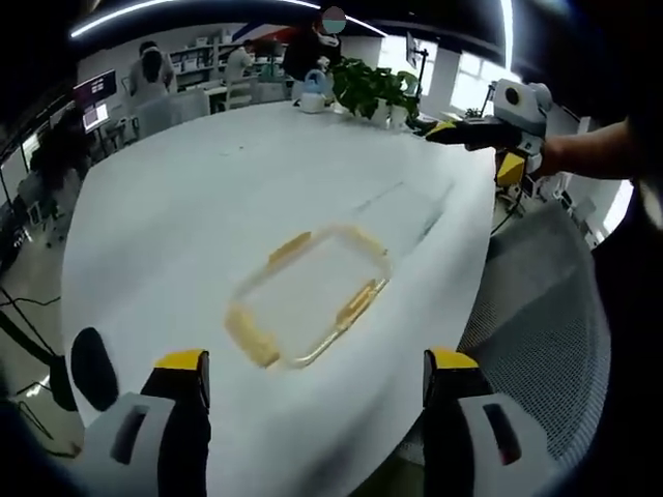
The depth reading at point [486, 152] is 100 centimeters.
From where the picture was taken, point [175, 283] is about 22 centimeters away.
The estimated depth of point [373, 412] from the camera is 15 centimeters.
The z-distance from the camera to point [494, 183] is 60 centimeters.
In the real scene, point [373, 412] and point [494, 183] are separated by 83 centimeters, point to point.
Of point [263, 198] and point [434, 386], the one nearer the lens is point [434, 386].
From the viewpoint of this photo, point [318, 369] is 18 centimeters away.
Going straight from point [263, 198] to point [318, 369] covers 27 centimeters.
